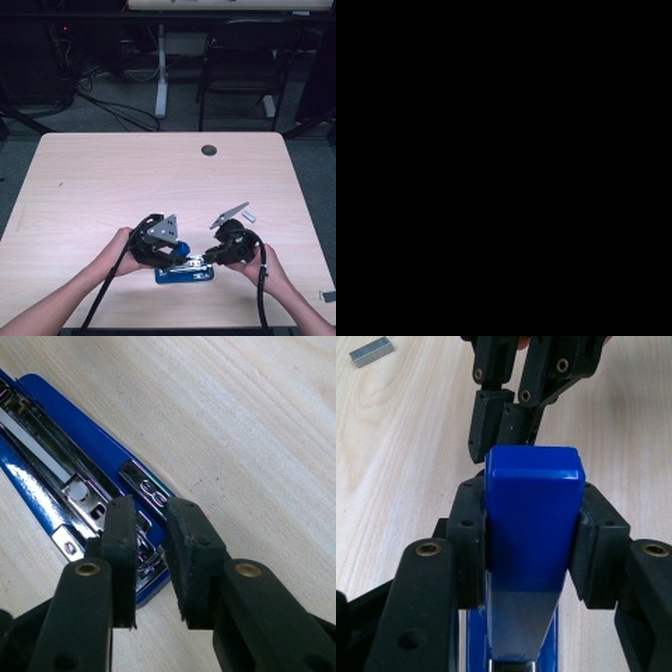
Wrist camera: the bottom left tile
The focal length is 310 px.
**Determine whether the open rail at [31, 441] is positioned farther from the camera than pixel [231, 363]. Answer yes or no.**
No

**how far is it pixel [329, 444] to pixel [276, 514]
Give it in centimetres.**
4.0 cm

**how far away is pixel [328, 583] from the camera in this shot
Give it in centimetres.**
13.6 cm

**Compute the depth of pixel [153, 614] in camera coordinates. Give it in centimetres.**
13.9 cm

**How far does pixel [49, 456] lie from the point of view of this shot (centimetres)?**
13.3 cm

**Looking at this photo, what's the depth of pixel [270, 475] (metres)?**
0.148 m

